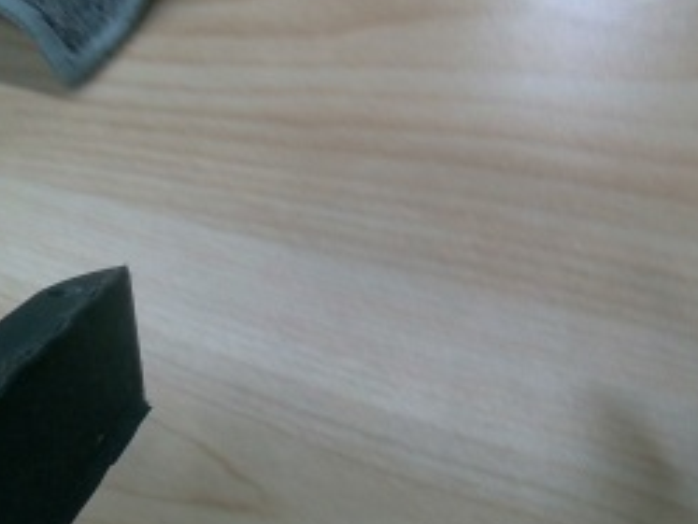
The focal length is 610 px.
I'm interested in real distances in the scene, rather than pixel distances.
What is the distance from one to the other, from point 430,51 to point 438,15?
0.01 m

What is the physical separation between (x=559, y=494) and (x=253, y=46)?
0.424 feet

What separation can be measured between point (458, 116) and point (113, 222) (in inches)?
3.28

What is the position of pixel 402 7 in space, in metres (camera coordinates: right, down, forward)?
(0.015, -0.071, 0.167)

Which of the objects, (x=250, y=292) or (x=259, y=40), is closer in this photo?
(x=250, y=292)

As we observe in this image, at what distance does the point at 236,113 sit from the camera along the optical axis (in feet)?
0.49

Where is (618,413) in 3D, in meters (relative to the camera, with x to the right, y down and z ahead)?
(0.050, 0.028, 0.111)

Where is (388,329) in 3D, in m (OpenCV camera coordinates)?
(0.008, 0.013, 0.121)

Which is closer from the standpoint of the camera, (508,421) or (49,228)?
(508,421)

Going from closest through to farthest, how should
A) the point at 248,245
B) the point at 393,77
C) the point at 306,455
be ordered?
the point at 306,455
the point at 248,245
the point at 393,77

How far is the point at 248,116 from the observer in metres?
0.15

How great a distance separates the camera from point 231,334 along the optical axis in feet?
0.40

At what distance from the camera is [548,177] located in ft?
0.45

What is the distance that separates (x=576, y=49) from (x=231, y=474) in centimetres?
13.2

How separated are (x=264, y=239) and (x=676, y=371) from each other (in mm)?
87

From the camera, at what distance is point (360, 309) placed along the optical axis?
123 mm

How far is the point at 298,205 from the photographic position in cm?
13.6

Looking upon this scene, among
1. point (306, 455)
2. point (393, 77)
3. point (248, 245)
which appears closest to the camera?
point (306, 455)

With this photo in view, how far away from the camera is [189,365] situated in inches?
4.66

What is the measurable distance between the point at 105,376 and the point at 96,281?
12 millimetres

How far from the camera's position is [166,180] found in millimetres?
141

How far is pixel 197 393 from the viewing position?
0.12m

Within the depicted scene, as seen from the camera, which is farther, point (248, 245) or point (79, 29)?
point (79, 29)
